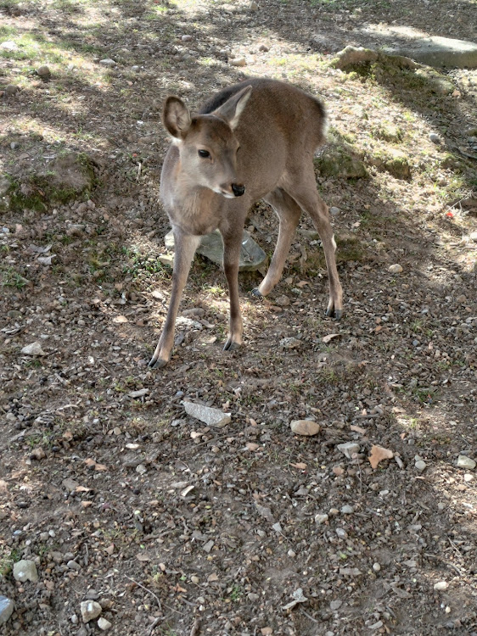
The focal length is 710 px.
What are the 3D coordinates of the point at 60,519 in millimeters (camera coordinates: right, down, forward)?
(-932, 1056, 3711)

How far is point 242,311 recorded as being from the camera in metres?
5.73

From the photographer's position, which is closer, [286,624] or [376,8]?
[286,624]

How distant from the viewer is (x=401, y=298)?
19.7ft

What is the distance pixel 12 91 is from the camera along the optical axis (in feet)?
23.5

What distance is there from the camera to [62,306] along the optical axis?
17.5 ft

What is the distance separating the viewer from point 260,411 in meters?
4.62

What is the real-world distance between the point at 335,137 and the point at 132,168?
2279 millimetres

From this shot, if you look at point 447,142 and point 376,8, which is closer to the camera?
point 447,142

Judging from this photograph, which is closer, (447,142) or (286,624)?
(286,624)

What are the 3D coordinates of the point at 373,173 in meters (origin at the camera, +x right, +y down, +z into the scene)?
(1.41, -1.52, 7.44)

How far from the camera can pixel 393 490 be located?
4.04 m

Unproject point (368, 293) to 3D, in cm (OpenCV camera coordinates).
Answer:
(112, -21, 609)

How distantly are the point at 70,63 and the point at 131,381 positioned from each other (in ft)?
15.5

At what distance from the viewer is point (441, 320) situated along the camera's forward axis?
18.8 ft

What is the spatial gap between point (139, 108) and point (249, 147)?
2.65 metres

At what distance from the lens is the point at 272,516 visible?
12.5 ft

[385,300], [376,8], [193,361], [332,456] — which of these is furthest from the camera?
[376,8]

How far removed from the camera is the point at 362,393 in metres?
4.84

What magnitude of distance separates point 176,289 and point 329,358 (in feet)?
4.03

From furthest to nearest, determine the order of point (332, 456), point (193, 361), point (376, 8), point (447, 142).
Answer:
point (376, 8) → point (447, 142) → point (193, 361) → point (332, 456)

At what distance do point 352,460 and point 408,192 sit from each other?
13.1 feet

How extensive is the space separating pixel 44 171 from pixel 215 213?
1.96m
